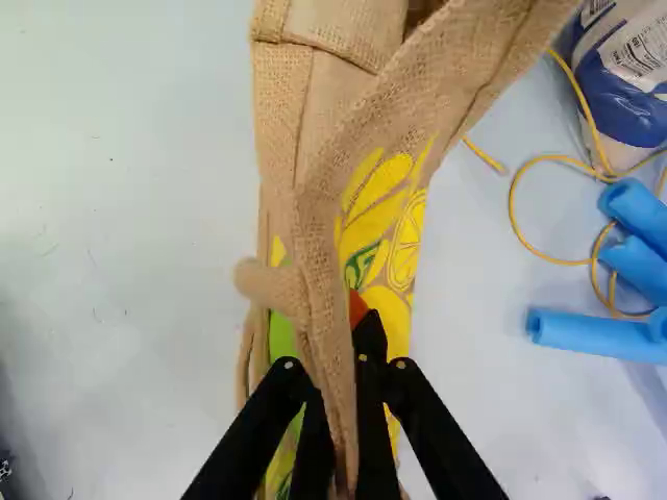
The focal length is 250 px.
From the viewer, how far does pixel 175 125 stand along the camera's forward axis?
12.91 inches

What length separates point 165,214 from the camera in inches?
13.07

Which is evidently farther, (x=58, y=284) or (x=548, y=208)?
(x=548, y=208)

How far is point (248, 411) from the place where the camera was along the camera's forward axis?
0.102m

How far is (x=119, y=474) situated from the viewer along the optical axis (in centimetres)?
34.0

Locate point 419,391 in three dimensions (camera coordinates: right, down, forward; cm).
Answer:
(3.4, 5.8, 11.1)

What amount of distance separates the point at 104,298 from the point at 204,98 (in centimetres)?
29.9

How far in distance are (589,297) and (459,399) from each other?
0.940 ft

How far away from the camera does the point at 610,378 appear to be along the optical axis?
438 millimetres

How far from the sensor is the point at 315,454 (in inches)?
3.44

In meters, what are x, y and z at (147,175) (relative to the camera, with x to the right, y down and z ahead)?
(-0.259, -0.112, 0.327)

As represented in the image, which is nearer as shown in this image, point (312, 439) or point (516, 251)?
point (312, 439)

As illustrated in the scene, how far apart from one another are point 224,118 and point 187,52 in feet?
0.322

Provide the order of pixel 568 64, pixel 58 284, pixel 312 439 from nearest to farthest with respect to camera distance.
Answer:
pixel 312 439 < pixel 58 284 < pixel 568 64

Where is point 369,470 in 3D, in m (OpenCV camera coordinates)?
(0.009, 0.070, 0.083)

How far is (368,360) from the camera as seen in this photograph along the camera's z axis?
0.416 feet

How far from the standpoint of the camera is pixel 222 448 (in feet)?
0.294

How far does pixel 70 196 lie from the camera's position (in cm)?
31.6

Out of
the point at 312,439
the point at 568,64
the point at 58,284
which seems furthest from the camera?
the point at 568,64

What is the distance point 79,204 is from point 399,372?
0.440 m

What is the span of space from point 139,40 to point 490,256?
584mm

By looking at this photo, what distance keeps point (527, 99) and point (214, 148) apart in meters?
0.481

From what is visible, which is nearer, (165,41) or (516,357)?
(165,41)
